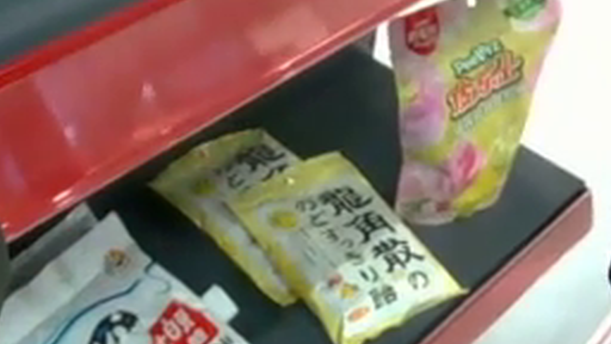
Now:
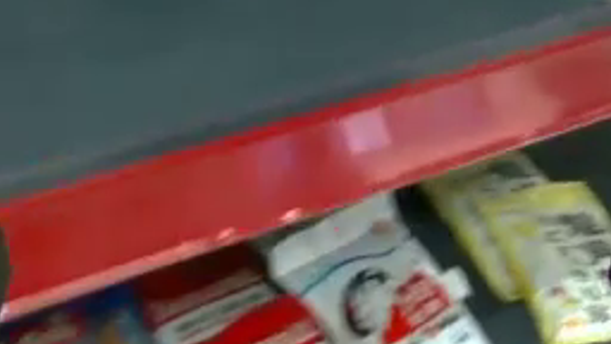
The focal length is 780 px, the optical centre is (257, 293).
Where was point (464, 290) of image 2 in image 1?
[229, 309]
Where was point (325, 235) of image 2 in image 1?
[50, 285]
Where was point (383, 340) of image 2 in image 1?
out of view
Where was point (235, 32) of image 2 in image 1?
out of view
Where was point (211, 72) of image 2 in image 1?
out of view
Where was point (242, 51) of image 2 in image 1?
out of view
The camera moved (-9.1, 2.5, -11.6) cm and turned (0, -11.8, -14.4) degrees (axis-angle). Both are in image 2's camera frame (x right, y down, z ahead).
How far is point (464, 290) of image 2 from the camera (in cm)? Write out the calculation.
Same point in image 1: (229, 309)
Lens distortion: small
Without the rotation = (229, 309) rotated by (0, 11.8, 14.4) degrees = (386, 322)
Shift in x = 386 - 464 = -78 px
Pixels from centre = 386 - 257 = 129 px
Depth = (focal length · move right - pixels from centre · move ahead) / shift = (780 · (-9.1) - 129 · (-11.6)) / (-78) = (-7098 - (-1496.4)) / (-78) = -5601.6 / (-78) = 71.8 cm
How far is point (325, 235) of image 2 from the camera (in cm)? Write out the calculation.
Same point in image 1: (50, 285)
Lens distortion: small
Without the rotation = (50, 285) rotated by (0, 11.8, 14.4) degrees = (222, 255)
Shift in x = 222 - 325 = -103 px
Pixels from centre = 222 - 257 = -35 px
Depth = (focal length · move right - pixels from centre · move ahead) / shift = (780 · (-9.1) - (-35) · (-11.6)) / (-103) = (-7098 - 406) / (-103) = -7504 / (-103) = 72.9 cm
